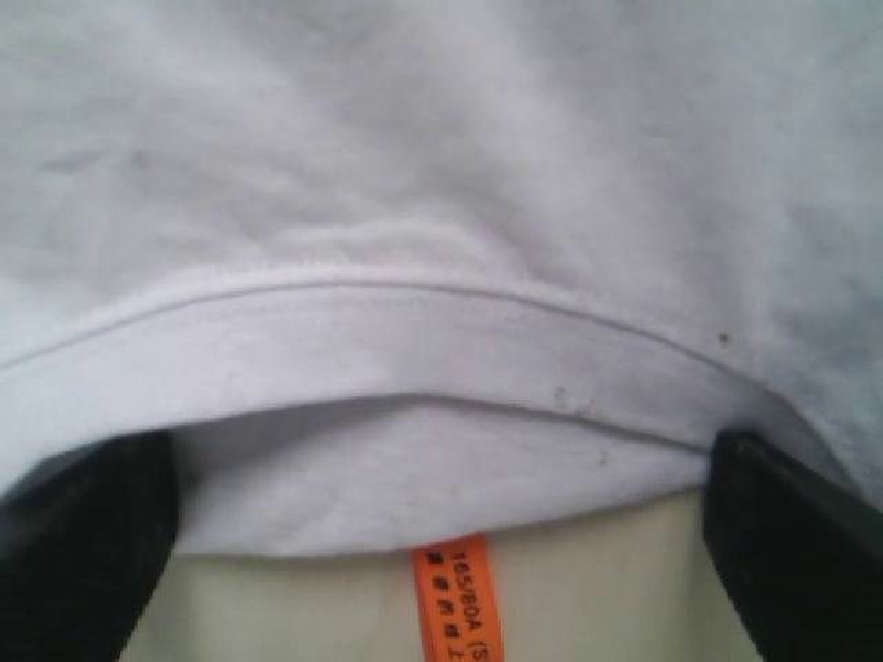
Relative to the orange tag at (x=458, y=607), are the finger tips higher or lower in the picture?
higher
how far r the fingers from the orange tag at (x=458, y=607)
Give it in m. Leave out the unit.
0.022
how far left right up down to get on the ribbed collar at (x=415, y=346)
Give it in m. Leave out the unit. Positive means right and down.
(-0.005, -0.031)
